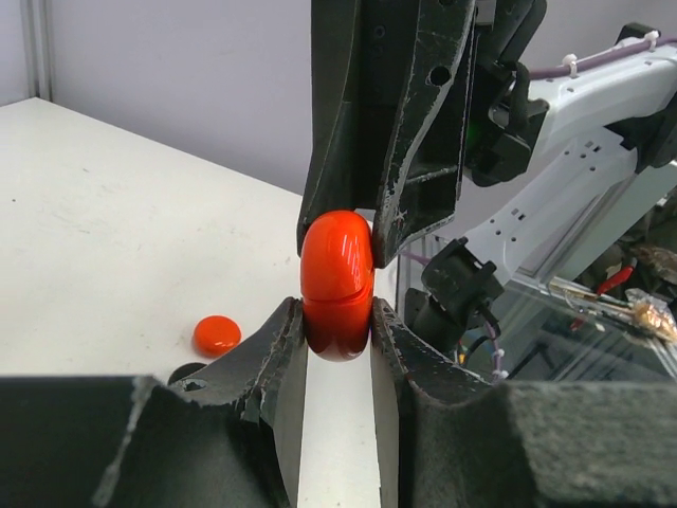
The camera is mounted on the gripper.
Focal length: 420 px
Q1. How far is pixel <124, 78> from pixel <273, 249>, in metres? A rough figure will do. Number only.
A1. 0.44

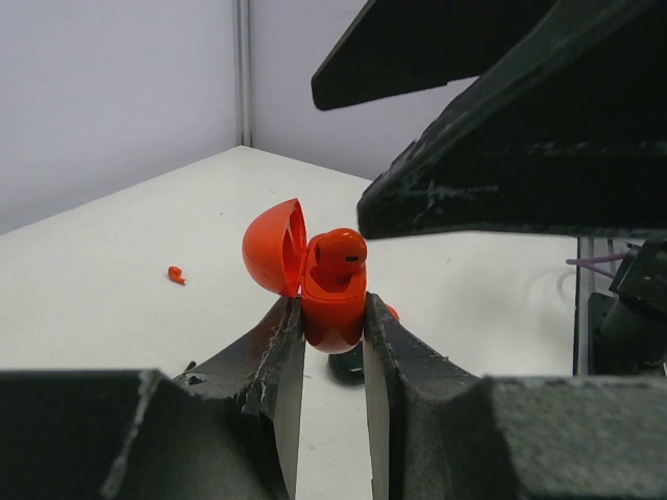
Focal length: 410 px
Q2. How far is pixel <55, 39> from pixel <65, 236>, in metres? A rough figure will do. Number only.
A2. 0.27

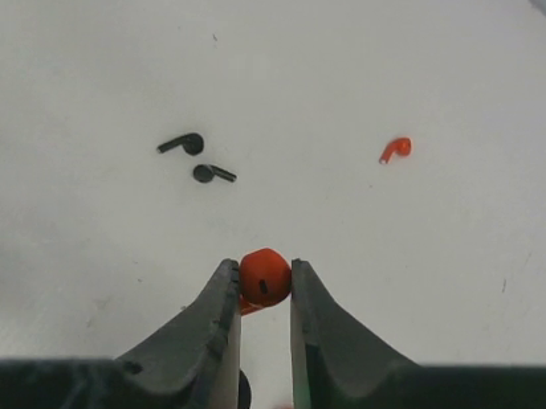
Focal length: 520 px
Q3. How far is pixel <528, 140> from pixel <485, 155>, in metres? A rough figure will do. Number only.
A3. 0.06

